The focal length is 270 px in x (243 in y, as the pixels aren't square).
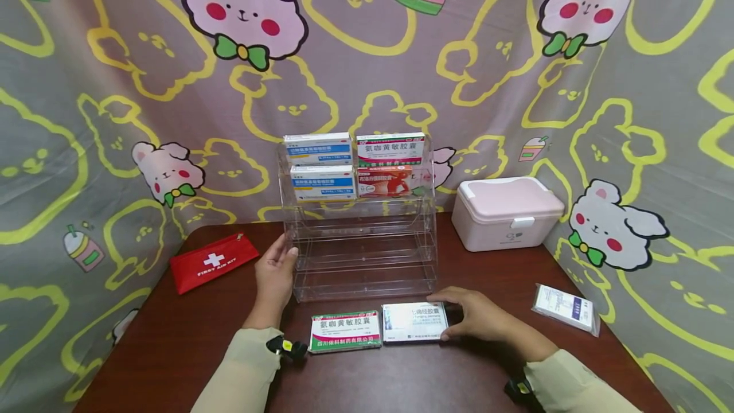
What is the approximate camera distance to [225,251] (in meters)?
0.73

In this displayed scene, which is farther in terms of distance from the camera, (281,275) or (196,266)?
(196,266)

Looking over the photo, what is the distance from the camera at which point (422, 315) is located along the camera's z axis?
54.7cm

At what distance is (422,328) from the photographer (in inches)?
20.92

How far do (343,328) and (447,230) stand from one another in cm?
41.7

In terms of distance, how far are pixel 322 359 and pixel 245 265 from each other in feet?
1.05

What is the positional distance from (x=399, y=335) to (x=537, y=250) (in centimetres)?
45.8

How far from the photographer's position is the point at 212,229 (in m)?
0.84

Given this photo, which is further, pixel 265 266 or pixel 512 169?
pixel 512 169

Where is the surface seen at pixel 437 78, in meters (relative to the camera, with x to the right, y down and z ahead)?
(0.137, -0.278, 0.529)

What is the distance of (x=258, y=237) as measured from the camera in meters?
0.91

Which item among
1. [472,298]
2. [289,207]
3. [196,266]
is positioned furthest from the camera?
[196,266]

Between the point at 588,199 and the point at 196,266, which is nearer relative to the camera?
the point at 588,199

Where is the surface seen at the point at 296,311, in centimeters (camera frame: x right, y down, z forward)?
(-15.6, 25.7, 59.5)

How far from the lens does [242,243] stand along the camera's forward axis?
0.75 meters

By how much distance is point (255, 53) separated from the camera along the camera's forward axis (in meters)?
0.48

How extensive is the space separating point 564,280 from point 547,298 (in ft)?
0.30

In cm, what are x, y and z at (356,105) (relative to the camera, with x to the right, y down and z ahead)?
(-2.2, -23.6, 57.0)

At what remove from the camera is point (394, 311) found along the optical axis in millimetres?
559

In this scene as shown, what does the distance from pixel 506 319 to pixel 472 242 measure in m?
0.27

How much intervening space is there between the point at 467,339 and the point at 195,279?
635 mm

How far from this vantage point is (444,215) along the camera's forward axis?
32.38 inches

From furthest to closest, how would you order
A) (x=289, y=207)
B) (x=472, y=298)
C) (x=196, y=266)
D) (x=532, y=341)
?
1. (x=196, y=266)
2. (x=289, y=207)
3. (x=472, y=298)
4. (x=532, y=341)
